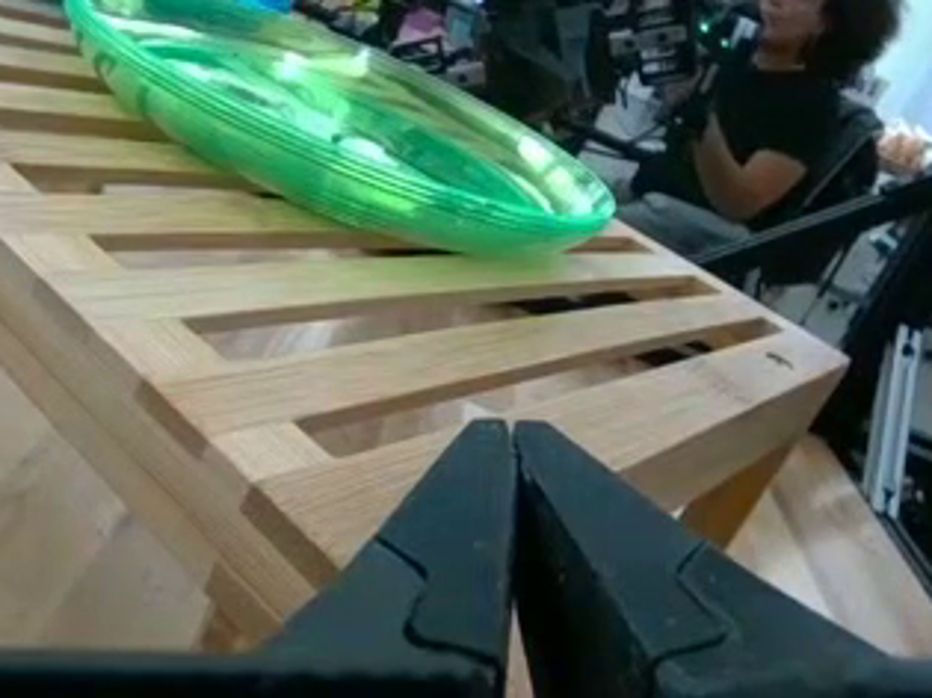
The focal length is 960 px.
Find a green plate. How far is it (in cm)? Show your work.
Pixel: (226, 93)
Opposite edges: (67, 6), (585, 238)
Span in the image = sqrt((585 - 67)**2 + (238 - 6)**2) = 568 px
Physical span ~ 13.9 cm
Distance from the camera = focal length * physical span / span in the image = 960 * 13.9 / 568 = 23.5 cm
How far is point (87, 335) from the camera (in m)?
0.13
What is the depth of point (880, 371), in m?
0.79
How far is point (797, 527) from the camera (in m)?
0.61
